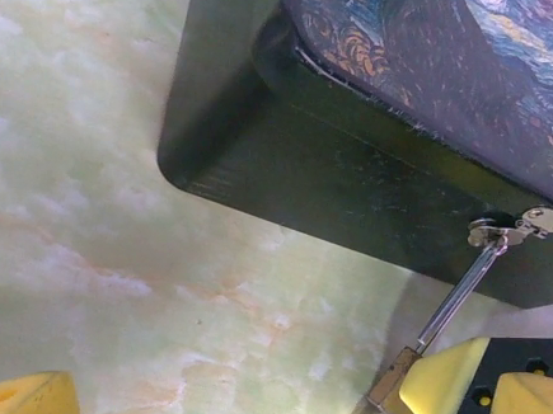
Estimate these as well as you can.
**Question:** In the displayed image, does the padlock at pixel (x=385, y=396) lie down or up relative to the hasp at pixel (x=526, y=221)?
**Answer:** Down.

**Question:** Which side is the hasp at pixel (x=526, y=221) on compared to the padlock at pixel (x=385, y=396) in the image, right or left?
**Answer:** Right.

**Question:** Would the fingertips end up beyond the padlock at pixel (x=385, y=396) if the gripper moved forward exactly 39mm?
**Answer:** No.

